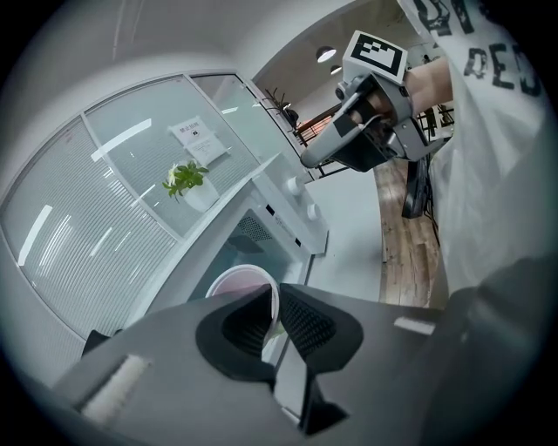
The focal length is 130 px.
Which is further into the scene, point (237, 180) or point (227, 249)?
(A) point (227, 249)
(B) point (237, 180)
(B) point (237, 180)
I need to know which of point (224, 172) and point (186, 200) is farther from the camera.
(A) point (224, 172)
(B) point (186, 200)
(A) point (224, 172)
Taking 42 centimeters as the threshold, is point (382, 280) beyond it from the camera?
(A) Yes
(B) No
(B) No
